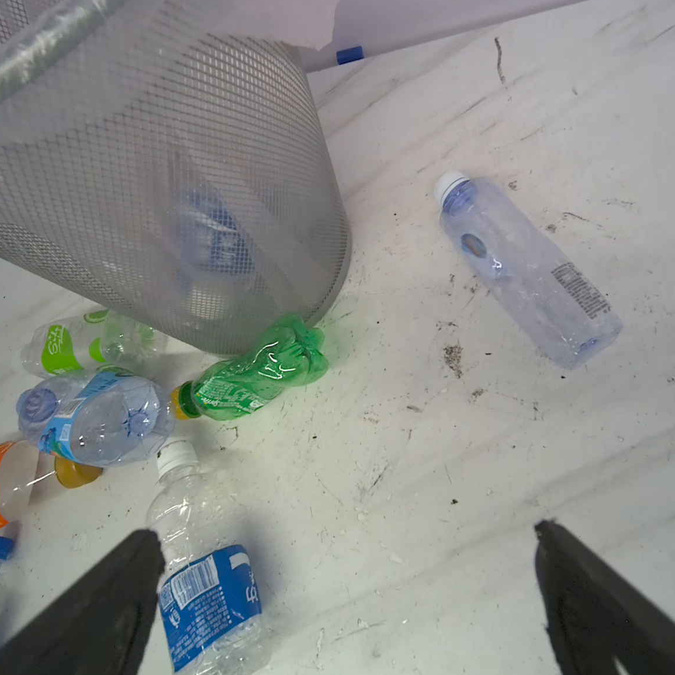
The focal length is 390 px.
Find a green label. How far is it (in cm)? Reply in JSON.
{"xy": [58, 360], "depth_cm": 38.6}
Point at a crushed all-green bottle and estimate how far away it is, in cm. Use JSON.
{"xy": [238, 384], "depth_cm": 31.3}
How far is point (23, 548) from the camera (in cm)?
38.4
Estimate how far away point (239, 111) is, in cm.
19.8
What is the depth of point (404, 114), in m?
0.450
